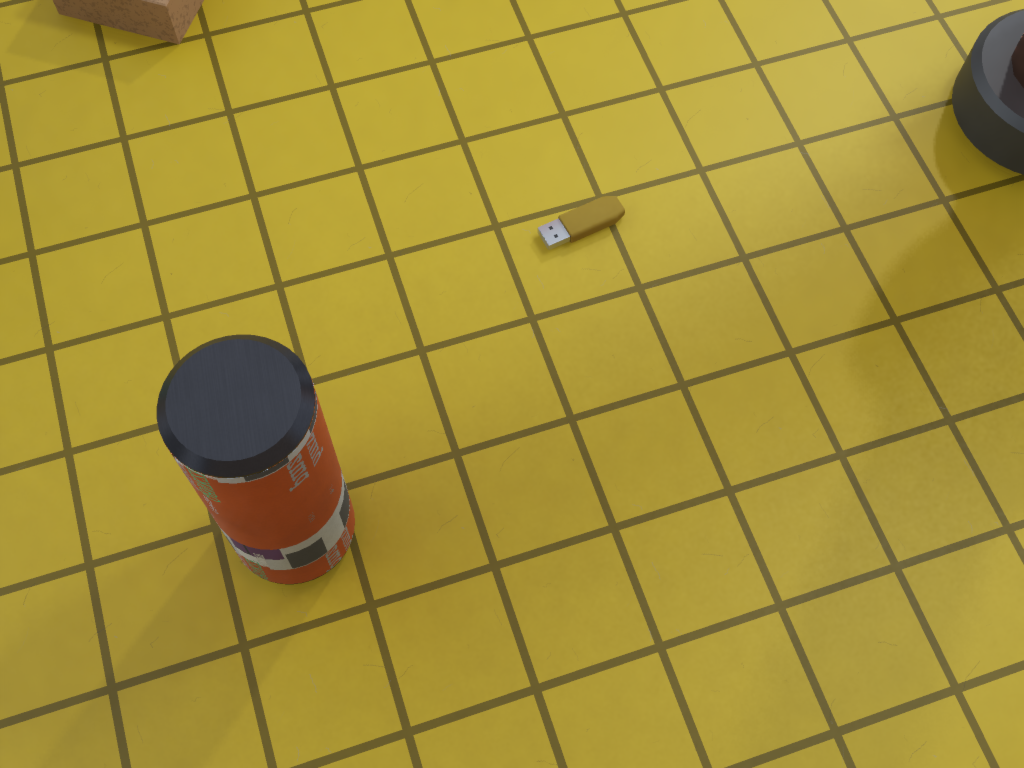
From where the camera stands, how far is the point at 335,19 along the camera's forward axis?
0.635 metres

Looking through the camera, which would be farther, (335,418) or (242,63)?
(242,63)

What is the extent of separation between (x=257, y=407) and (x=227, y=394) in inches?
0.45

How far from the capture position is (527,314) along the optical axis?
0.557 metres

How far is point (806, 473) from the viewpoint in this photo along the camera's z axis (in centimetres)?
52.3

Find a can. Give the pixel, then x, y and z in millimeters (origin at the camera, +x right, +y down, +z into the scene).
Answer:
[259, 455], at (-83, 23, 380)

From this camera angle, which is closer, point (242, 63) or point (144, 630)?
point (144, 630)

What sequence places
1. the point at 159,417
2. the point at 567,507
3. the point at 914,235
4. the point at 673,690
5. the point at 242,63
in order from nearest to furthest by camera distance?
1. the point at 159,417
2. the point at 673,690
3. the point at 567,507
4. the point at 914,235
5. the point at 242,63

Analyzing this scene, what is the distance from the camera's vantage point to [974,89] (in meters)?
0.584

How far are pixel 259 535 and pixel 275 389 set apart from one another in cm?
7.2

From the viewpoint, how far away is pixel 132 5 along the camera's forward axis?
1.993ft

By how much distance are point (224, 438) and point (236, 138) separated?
0.266m

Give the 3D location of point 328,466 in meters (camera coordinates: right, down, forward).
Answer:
(-0.068, 0.030, 0.429)

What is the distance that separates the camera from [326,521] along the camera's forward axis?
1.489ft

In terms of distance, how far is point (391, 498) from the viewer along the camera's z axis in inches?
20.29

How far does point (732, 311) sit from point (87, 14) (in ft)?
1.243

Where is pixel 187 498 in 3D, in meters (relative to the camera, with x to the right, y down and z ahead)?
(-0.144, 0.051, 0.514)

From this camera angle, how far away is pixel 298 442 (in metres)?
0.386
